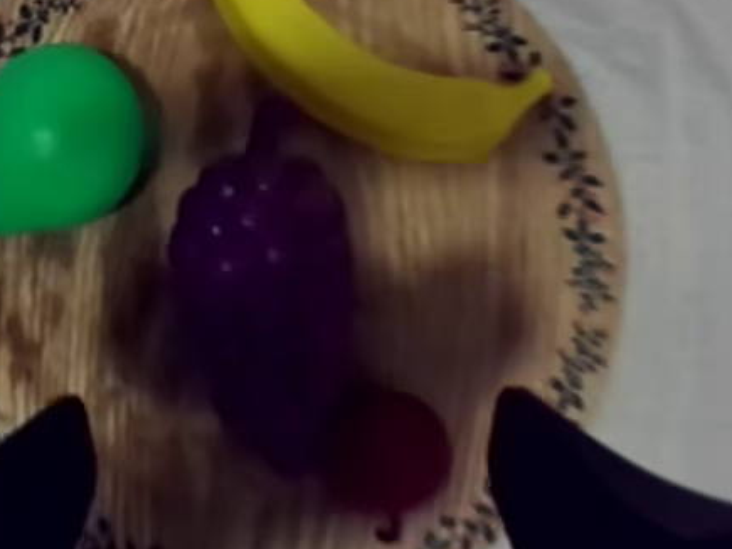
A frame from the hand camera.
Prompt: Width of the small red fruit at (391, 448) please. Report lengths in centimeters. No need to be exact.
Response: 4 cm

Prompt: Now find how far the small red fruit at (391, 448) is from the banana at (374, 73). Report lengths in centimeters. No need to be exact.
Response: 13 cm

